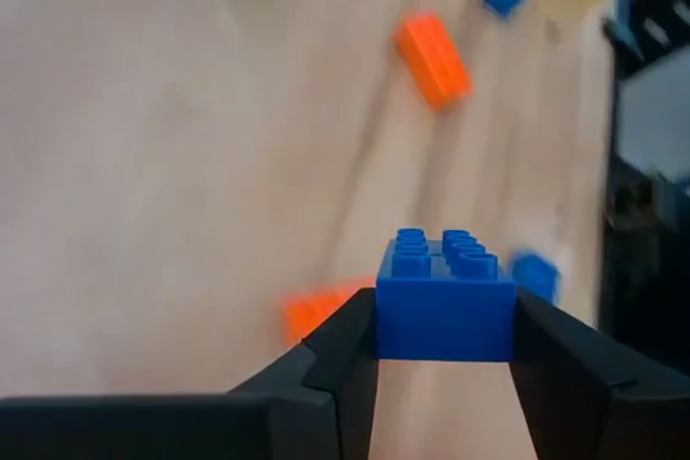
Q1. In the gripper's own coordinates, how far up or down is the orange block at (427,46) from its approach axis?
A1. Up: 8.1cm.

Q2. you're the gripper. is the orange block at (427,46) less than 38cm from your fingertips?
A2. Yes.

